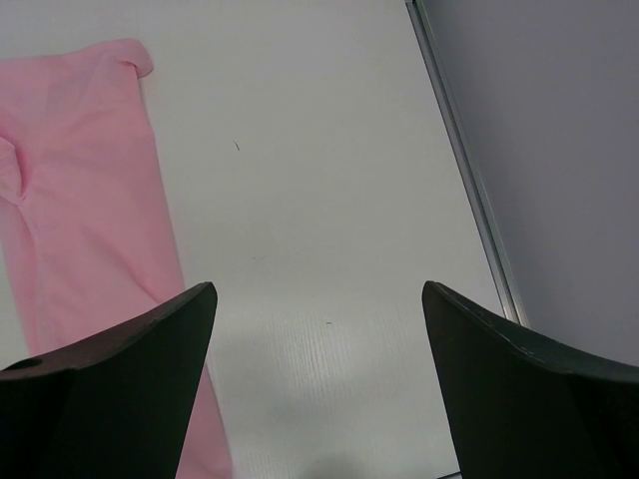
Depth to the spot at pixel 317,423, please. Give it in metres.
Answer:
0.408 m
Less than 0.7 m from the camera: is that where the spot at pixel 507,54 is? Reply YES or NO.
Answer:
YES
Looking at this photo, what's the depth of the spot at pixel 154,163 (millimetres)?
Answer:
453 mm
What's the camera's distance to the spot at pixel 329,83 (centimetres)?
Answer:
53.6 cm
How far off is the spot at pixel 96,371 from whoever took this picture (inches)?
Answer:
2.9 in
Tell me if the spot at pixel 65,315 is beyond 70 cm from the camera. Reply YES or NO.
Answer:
NO
